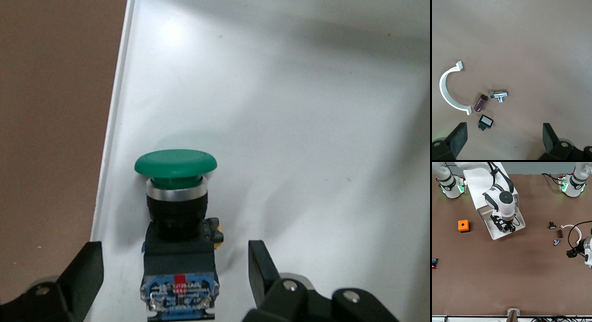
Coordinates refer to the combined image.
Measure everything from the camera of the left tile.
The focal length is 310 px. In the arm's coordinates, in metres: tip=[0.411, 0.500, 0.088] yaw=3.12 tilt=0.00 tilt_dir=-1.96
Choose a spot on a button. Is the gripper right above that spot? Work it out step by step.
Button: pixel (176, 222)
Spot straight below the gripper: (175, 251)
Gap right in the image ≈ 0.002 m
Gap up in the image ≈ 0.027 m
Image right, in the arm's axes = (cos(yaw), sin(yaw)) = (cos(3.12), sin(3.12)) = (-1.000, 0.022)
Image up, in the arm's axes = (-sin(yaw), cos(yaw)) = (-0.022, -1.000)
Move = gap right · image right + gap up · image up = 0.002 · (-1.000, 0.022) + 0.027 · (-0.022, -1.000) = (-0.003, -0.027) m
Goal = tip + move = (0.411, 0.500) + (-0.003, -0.027) = (0.408, 0.473) m
Length of the move = √((-0.003)² + (-0.027)²) = 0.027 m
Lined up (within 0.02 m)? 0.027 ≥ 0.02, so no
